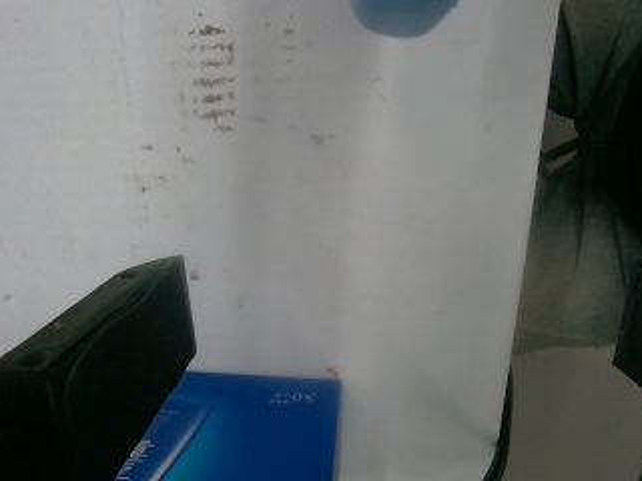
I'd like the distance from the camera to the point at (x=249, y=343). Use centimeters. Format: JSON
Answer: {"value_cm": 36.3}
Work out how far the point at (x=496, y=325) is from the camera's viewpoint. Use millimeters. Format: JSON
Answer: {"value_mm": 340}
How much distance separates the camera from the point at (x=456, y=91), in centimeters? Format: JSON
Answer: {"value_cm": 30.2}
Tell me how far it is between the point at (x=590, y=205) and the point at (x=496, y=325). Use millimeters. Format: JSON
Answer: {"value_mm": 206}
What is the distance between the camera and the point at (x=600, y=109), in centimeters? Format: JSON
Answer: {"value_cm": 42.5}
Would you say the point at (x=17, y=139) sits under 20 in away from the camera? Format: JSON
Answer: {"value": true}
